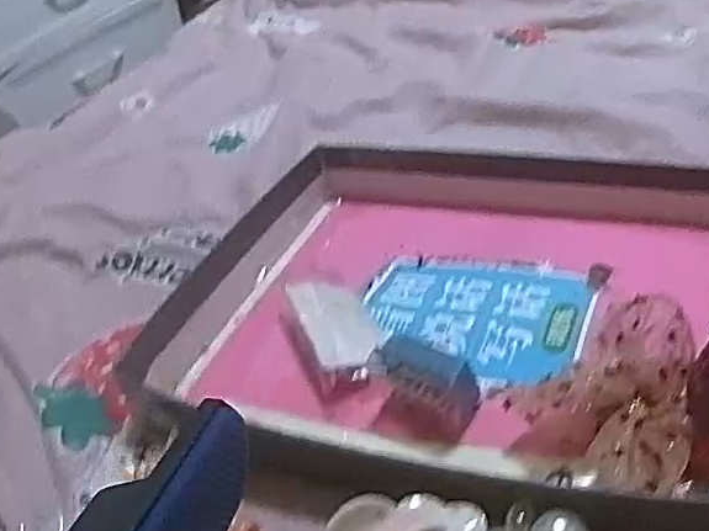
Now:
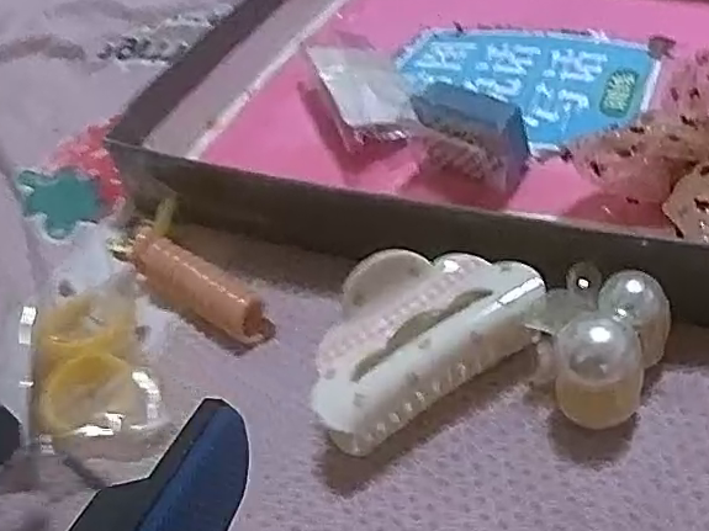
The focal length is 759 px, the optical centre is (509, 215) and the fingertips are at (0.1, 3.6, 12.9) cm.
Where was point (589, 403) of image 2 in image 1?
out of view
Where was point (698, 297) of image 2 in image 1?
[615, 525]
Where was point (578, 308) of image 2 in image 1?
out of view
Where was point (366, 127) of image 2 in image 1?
[339, 369]
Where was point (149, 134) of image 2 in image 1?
[151, 366]
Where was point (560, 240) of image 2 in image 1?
[500, 487]
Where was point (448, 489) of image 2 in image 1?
out of view
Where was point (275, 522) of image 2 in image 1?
out of view
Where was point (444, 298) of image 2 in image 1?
out of view
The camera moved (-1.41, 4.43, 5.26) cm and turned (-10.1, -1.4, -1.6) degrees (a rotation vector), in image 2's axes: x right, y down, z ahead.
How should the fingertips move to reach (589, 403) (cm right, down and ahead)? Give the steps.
Same point in image 1: out of view, so can't triangulate
Depth ≈ 20.2 cm
Right of the camera = (x − centre x) × depth / focal length = (589 − 509) × 20.2 / 759 = 2.1 cm
Down from the camera = (y − centre y) × depth / focal length = (403 − 215) × 20.2 / 759 = 5.0 cm
Offset = (right, down, depth) − fingertips = (2.1, 5.0, 20.2) − (0.1, 3.6, 12.9) = (2.0, 1.4, 7.3) cm
Is that point where the fingertips would close? no
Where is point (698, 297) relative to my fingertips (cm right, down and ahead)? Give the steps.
Same point in image 1: (615, 525)
Lens distortion: too large to triangulate
Depth ≈ 22.8 cm
Right of the camera = (x − centre x) × depth / focal length = (698 − 509) × 22.8 / 759 = 5.7 cm
Down from the camera = (y − centre y) × depth / focal length = (297 − 215) × 22.8 / 759 = 2.5 cm
Offset = (right, down, depth) − fingertips = (5.7, 2.5, 22.8) − (0.1, 3.6, 12.9) = (5.6, -1.1, 9.9) cm
Is that point where the fingertips would close? no
